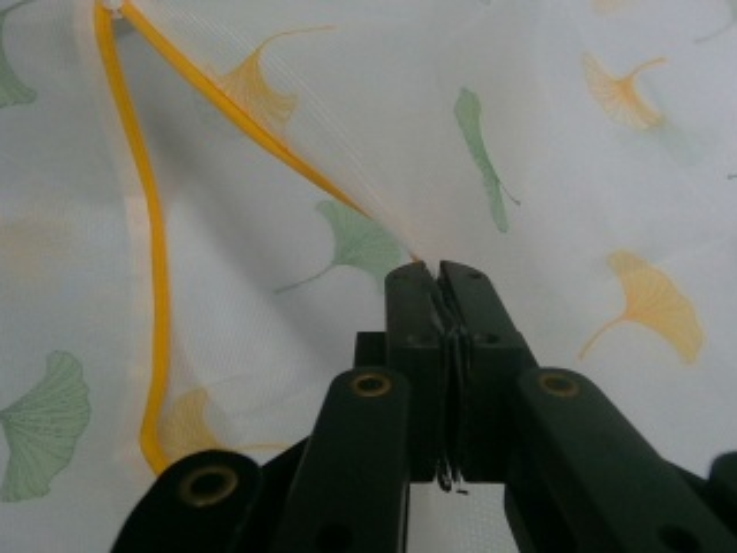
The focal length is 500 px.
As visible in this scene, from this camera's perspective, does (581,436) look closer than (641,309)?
Yes

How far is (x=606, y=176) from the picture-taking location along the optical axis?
241 mm

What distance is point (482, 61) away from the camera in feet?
0.880

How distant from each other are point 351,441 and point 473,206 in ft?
0.620

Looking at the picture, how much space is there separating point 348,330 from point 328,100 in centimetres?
12.1

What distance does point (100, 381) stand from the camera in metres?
0.205

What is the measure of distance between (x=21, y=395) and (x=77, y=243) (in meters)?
0.067

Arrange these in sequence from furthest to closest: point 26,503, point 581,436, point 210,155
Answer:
point 210,155 > point 26,503 > point 581,436

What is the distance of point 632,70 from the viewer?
26.8 centimetres

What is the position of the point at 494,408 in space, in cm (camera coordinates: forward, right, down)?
(7.7, 2.0, 2.1)

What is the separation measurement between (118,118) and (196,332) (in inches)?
4.65

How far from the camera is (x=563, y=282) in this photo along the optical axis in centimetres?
22.0

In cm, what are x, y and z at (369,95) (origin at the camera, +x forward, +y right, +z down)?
(25.7, 0.1, -9.3)

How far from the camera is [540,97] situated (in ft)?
0.852

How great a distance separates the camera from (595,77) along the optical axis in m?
0.265

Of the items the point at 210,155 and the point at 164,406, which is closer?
the point at 164,406

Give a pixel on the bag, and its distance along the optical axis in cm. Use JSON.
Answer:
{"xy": [652, 150], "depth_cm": 24.7}

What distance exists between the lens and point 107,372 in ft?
0.677
